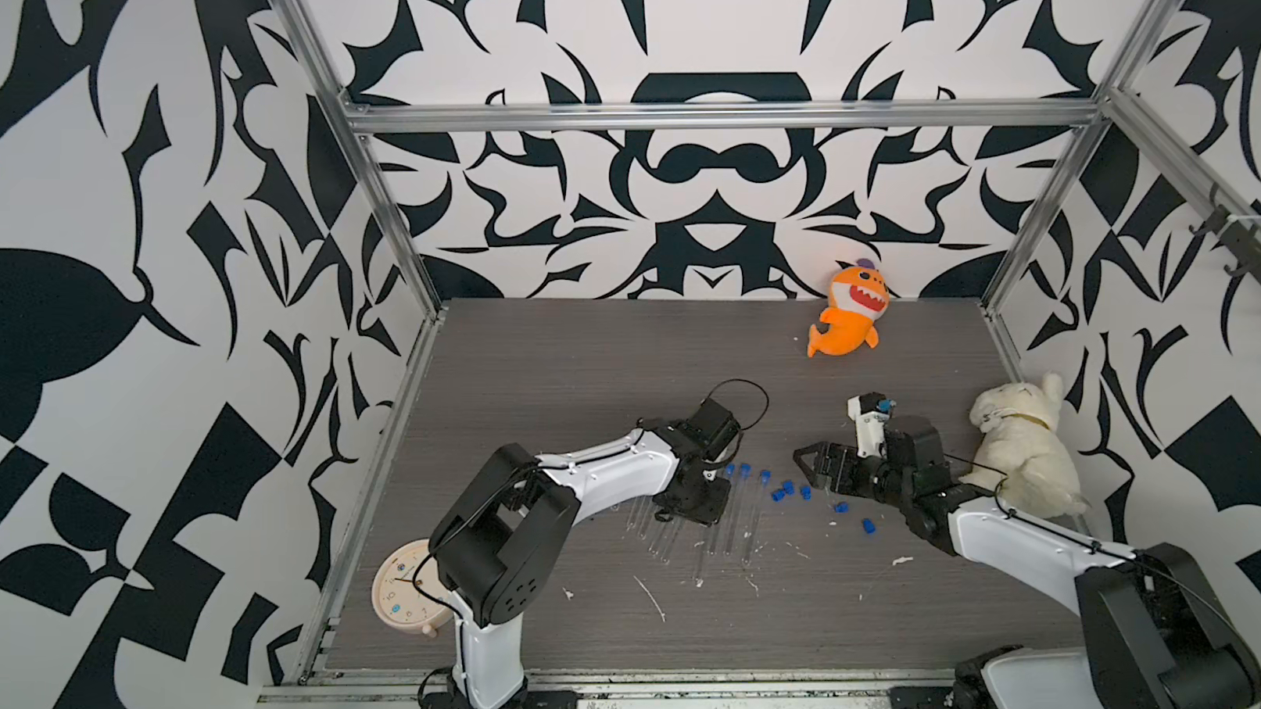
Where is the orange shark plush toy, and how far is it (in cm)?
(857, 295), 114.2 cm
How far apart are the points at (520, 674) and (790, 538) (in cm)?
44.0
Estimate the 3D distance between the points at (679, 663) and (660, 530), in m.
0.188
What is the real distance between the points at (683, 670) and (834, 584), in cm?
24.9
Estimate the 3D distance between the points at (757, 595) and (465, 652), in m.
0.430
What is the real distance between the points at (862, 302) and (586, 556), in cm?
68.4
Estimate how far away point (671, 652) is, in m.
0.814
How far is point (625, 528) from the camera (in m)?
0.923
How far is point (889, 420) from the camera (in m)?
0.748
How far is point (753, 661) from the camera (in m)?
0.803
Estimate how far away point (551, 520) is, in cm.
48.3
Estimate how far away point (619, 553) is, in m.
0.901
